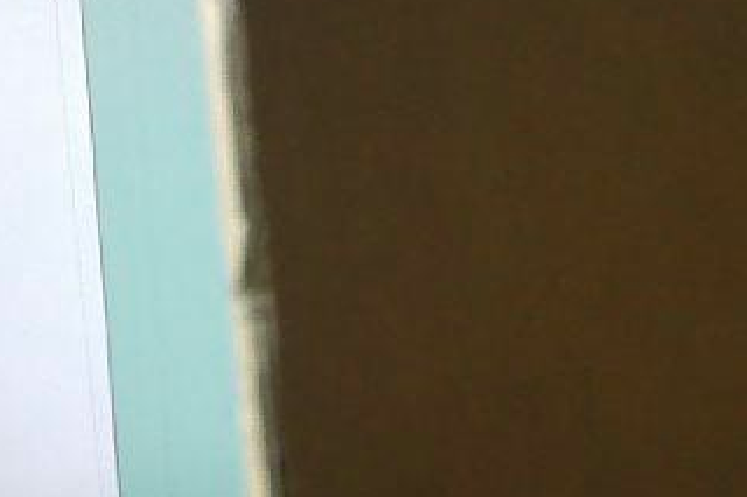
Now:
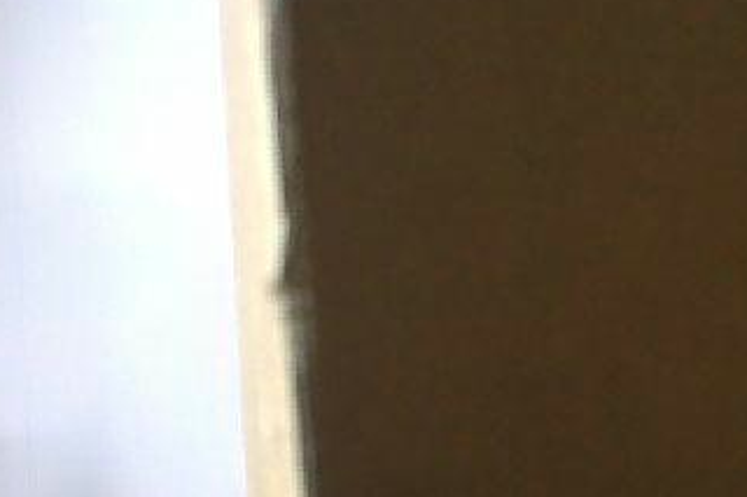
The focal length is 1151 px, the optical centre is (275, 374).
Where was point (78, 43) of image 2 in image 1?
out of view
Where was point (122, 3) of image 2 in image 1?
out of view
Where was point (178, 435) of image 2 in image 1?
out of view
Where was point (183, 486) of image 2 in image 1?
out of view
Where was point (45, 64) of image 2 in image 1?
out of view
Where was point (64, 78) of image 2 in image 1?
out of view
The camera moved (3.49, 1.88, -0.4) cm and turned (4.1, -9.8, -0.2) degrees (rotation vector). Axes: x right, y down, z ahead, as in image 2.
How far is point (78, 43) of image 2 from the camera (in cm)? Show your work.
Same point in image 1: out of view, so can't triangulate
Depth by eye ≈ 323.1 cm
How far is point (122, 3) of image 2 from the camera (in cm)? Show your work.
Same point in image 1: out of view, so can't triangulate
Depth by eye ≈ 296.9 cm
